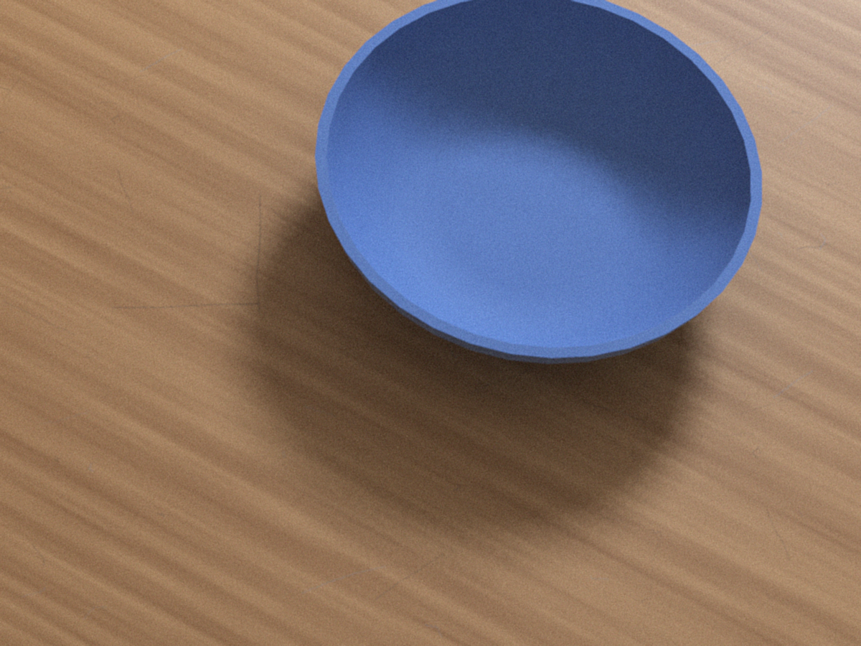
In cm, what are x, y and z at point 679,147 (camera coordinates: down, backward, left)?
(-4.7, -69.3, -6.7)

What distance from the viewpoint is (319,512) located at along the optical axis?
0.639 meters

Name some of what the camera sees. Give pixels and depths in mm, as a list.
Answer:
- bowl [538,176]: 694 mm

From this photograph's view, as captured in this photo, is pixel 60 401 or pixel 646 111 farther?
pixel 646 111

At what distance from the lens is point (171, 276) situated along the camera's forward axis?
2.200 feet

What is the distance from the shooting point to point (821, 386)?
0.672 meters

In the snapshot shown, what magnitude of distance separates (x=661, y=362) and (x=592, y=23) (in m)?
0.097

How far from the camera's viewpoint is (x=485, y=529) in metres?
0.641

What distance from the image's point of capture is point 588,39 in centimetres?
70.0

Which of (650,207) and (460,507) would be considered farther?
(650,207)

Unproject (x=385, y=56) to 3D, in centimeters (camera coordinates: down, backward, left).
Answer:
(-7.1, -68.5, 1.2)

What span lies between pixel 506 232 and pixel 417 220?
0.024 m

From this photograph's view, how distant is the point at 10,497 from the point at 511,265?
145mm

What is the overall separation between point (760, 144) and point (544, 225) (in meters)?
0.070

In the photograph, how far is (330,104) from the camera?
0.669m

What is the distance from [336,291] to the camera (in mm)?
673

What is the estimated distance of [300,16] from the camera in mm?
719
